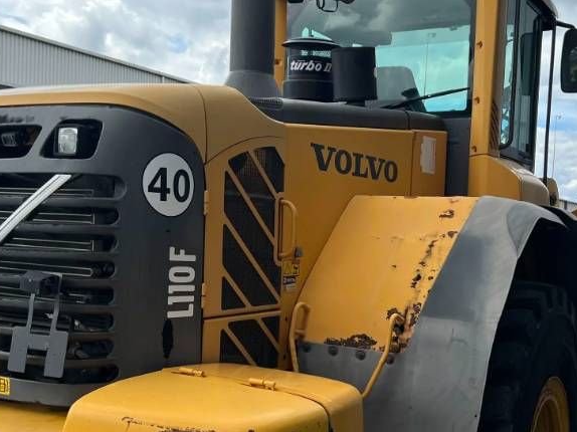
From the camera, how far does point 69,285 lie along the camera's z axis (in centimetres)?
244

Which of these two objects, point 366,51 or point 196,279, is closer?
point 196,279

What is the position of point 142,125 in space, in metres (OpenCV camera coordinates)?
(-0.44, -0.27, 2.48)

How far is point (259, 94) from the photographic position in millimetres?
3166

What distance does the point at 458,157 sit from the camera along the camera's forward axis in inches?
154

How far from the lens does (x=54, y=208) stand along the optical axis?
2498 mm

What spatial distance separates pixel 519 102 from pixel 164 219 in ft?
8.40

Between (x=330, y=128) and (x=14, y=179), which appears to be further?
(x=330, y=128)

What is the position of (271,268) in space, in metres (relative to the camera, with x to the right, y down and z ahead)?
(-0.06, 0.19, 2.84)

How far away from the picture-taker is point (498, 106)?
3915mm

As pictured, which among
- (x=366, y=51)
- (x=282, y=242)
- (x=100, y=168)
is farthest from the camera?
(x=366, y=51)

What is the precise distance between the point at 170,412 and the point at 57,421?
0.51 m

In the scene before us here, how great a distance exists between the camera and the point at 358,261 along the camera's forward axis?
2.96 metres

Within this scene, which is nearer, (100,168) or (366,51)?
(100,168)

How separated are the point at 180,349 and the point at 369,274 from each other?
0.75 m

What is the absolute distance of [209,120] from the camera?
2618mm

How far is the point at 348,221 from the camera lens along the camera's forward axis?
3.17 m

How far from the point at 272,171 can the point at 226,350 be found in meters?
0.66

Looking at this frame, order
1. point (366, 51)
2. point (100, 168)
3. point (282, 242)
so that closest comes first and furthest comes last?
point (100, 168) → point (282, 242) → point (366, 51)

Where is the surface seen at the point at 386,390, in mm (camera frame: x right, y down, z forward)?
(325, 580, 2584)

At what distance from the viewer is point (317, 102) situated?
3436 mm

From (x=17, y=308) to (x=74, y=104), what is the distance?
0.66 m

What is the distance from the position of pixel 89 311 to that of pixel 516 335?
1473 millimetres
